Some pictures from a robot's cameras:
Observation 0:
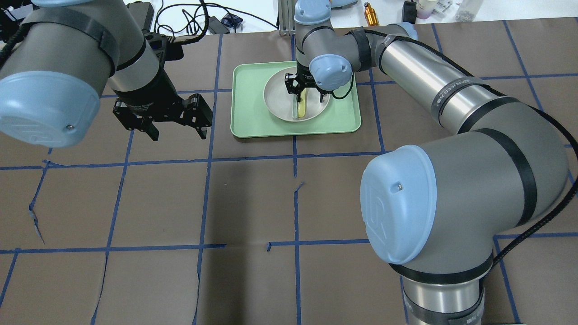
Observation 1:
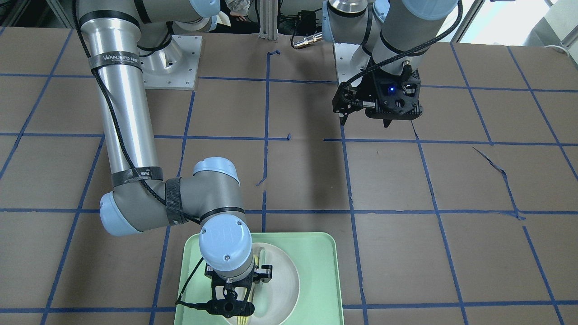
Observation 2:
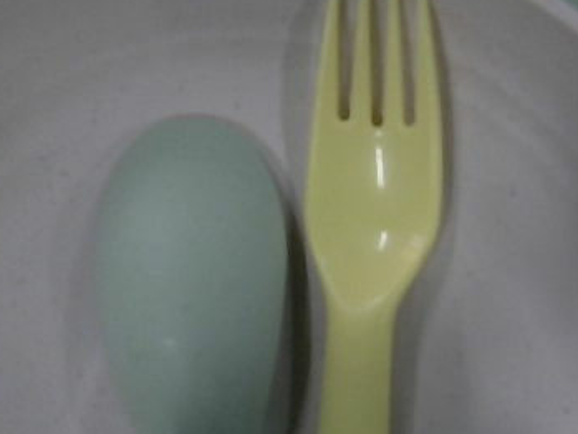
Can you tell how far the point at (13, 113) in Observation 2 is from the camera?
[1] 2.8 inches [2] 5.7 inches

2

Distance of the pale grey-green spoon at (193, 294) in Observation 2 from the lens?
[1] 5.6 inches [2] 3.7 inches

1

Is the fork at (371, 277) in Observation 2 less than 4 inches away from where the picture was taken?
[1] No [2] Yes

1

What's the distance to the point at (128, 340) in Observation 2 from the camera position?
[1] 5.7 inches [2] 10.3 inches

1

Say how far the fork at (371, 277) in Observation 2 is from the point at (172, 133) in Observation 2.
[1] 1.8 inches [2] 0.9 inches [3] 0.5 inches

1

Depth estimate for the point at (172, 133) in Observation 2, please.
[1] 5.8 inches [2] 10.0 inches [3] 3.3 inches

1

